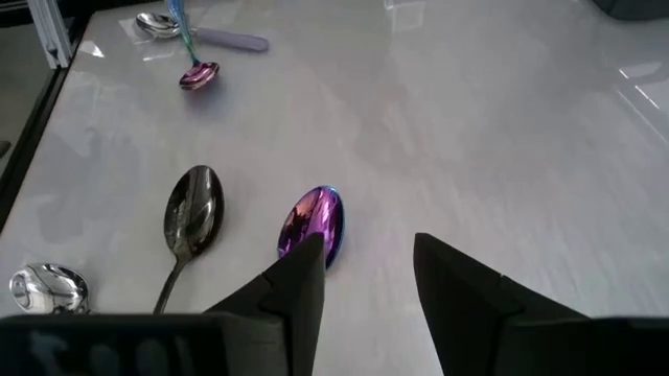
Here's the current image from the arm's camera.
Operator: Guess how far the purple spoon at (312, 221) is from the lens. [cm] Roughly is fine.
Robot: Its depth is about 22 cm.
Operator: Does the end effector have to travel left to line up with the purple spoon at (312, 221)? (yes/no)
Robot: yes
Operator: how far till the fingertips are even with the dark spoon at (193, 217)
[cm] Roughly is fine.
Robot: About 12 cm along the axis.
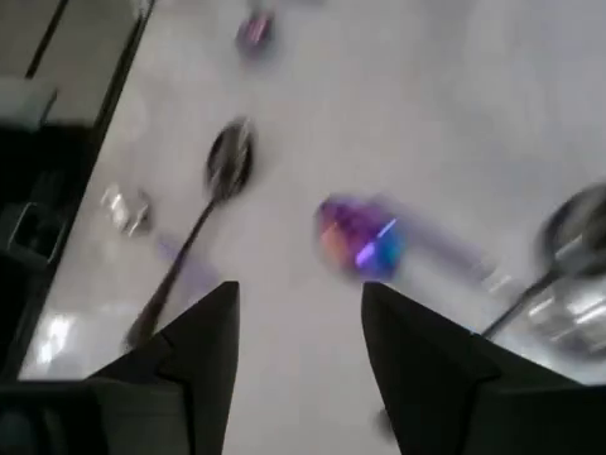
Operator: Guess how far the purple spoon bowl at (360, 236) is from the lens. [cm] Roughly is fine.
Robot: Its depth is about 27 cm.
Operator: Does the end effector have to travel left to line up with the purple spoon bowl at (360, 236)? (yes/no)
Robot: no
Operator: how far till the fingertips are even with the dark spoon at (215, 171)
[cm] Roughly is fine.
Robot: About 24 cm along the axis.
